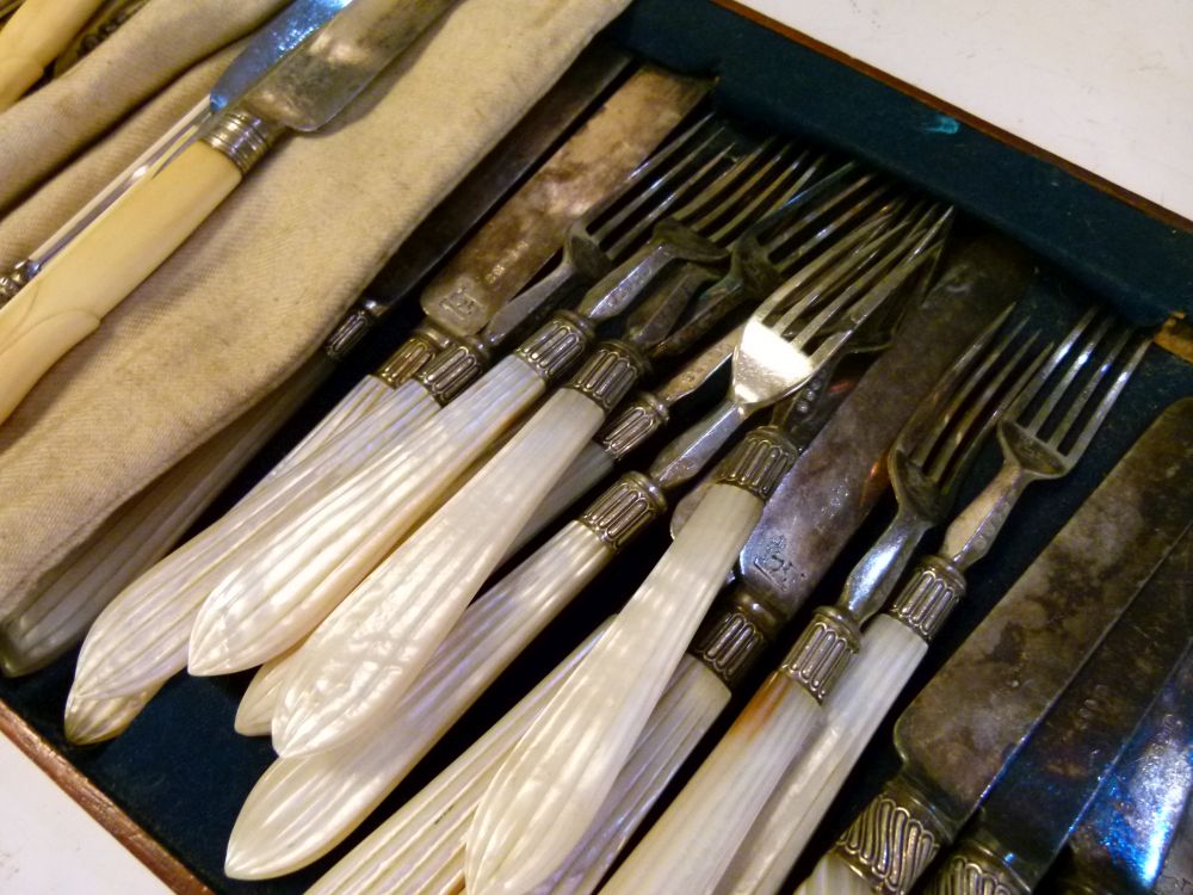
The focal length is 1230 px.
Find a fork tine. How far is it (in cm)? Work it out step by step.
Position in the image: (983, 417)
Opposite edges: (937, 483), (1038, 333)
Size in pixels = sqrt((1038 - 937)**2 + (483 - 333)**2) = 181 px
Real size ~ 3.9 cm
Depth = focal length * real size / size in pixels = 1230 * 3.9 / 181 = 26.5 cm
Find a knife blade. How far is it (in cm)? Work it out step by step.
Position in the image: (871, 432)
Opposite edges: (756, 647), (1003, 242)
Size in pixels = sqrt((1003 - 756)**2 + (647 - 242)**2) = 474 px
Real size ~ 9.8 cm
Depth = focal length * real size / size in pixels = 1230 * 9.8 / 474 = 25.4 cm
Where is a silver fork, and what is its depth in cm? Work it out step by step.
Position in the image: (1028, 456)
Opposite edges: (907, 625), (1122, 325)
Size in pixels = sqrt((1122 - 907)**2 + (625 - 325)**2) = 369 px
Real size ~ 7.8 cm
Depth = focal length * real size / size in pixels = 1230 * 7.8 / 369 = 26.0 cm
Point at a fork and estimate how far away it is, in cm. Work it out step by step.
Position in the image: (223, 548)
Opposite edges: (70, 705), (724, 147)
Size in pixels = sqrt((724 - 70)**2 + (705 - 147)**2) = 860 px
Real size ~ 16.4 cm
Depth = focal length * real size / size in pixels = 1230 * 16.4 / 860 = 23.5 cm
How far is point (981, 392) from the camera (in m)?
0.267
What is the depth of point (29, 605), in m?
0.240
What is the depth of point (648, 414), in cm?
25.7
